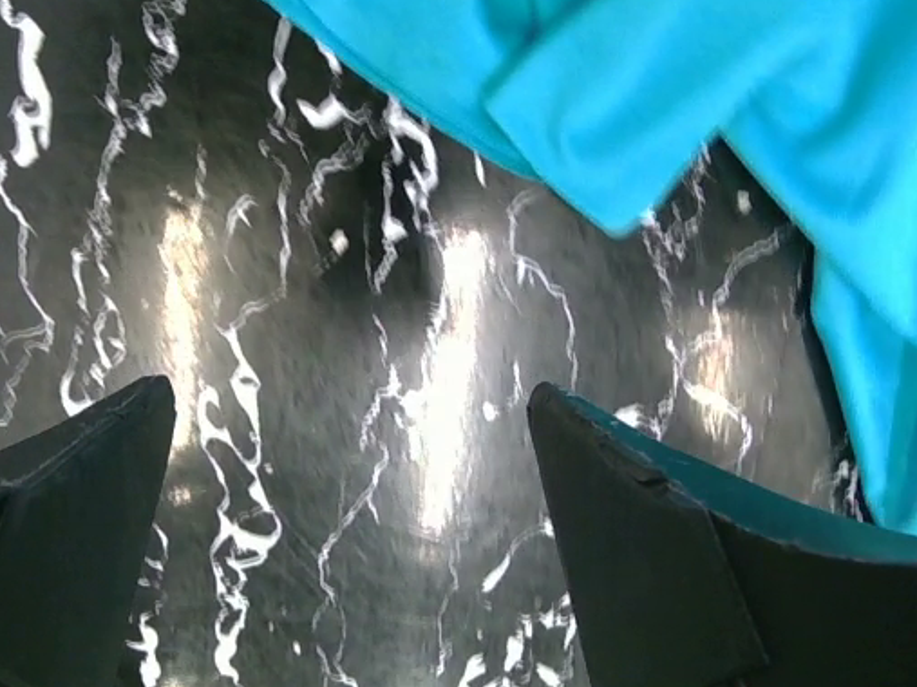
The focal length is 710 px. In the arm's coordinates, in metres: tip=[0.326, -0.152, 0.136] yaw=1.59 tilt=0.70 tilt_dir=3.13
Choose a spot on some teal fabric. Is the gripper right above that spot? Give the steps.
Teal fabric: at (585, 24)
Spot straight below the gripper: (347, 308)
Error right in the picture ≈ 0.077 m
Error up in the picture ≈ 0.100 m
Picture right, in the arm's axes = (cos(yaw), sin(yaw)) = (cos(1.59), sin(1.59)) = (-0.019, 1.000)
Picture up, in the arm's axes = (-sin(yaw), cos(yaw)) = (-1.000, -0.019)
Move = error right × picture right + error up × picture up = 0.077 × (-0.019, 1.000) + 0.100 × (-1.000, -0.019) = (-0.101, 0.075) m
Target = tip + move = (0.326, -0.152) + (-0.101, 0.075) = (0.225, -0.077) m
Length of the move = √((-0.101)² + 0.075²) = 0.126 m
Lined up (within 0.02 m)? 0.126 ≥ 0.02, so no
